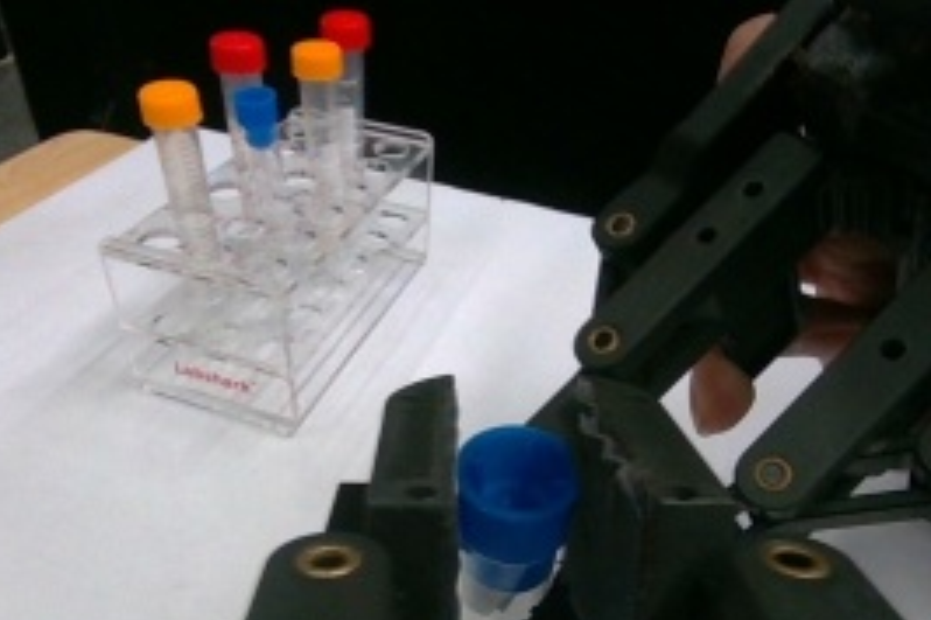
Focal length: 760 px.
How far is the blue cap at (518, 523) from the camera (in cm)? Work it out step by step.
Real span ≈ 2.3 cm
Endpoints: (518, 425), (518, 590)
Apparent span = 590 − 425 = 165 px
Depth = focal length × real span ÷ apparent span = 760 × 2.3 ÷ 165 = 10.6 cm
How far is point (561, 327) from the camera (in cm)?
39.0
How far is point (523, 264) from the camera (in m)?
0.43
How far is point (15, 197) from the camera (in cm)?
50.1
